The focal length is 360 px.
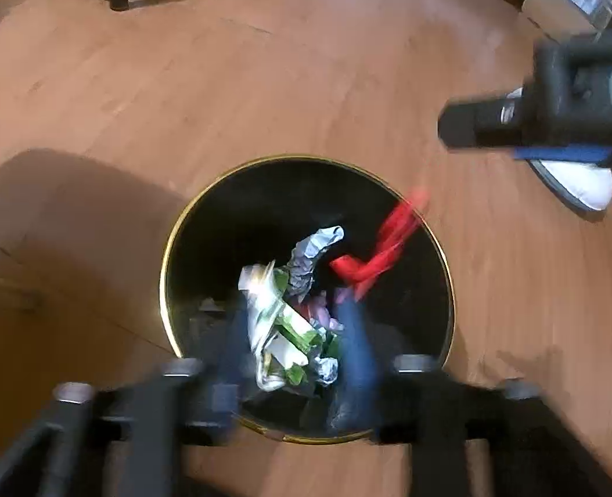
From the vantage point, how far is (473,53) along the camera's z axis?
45.54 inches

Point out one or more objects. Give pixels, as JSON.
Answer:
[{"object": "blurred red strip", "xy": [388, 240]}]

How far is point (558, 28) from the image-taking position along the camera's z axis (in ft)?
4.392

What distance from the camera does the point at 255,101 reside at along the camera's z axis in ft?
2.253

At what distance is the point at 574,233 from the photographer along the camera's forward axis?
829 mm

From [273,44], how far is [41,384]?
0.884 metres

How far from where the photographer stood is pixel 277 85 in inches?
28.69

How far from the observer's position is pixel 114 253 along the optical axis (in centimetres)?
47.6

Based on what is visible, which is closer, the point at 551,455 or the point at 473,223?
the point at 551,455

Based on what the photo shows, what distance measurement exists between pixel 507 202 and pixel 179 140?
2.498 feet

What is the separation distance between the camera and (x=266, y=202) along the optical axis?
341mm

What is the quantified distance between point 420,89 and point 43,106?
94.5 cm

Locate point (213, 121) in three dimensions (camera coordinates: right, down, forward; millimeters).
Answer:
(-177, -242, 635)

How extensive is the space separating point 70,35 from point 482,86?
128.6 centimetres

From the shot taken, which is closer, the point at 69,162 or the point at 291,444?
the point at 291,444

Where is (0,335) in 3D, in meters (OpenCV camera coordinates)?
(-0.438, 0.143, 0.365)

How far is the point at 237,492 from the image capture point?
0.386 meters

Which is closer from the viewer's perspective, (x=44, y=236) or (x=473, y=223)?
(x=44, y=236)
